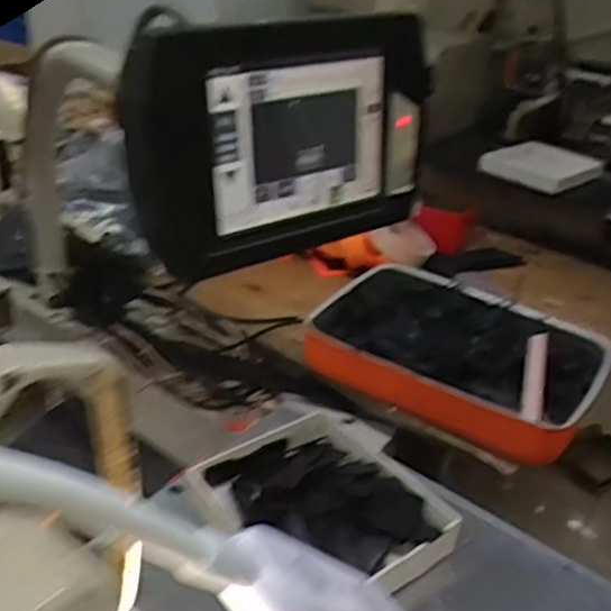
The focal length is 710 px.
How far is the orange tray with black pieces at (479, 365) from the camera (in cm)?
72.3
